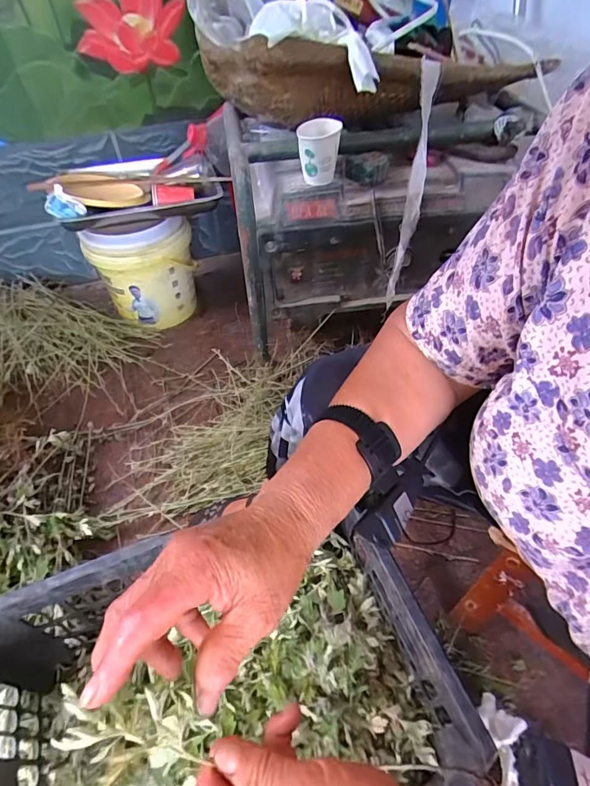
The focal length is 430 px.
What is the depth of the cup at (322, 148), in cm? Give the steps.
Edge pixels: (320, 117), (320, 186)
Real span ≈ 11.8 cm
Span in the image = 186 - 117 = 69 px
Depth = focal length × real span / span in the image = 430 × 11.8 / 69 = 73.5 cm
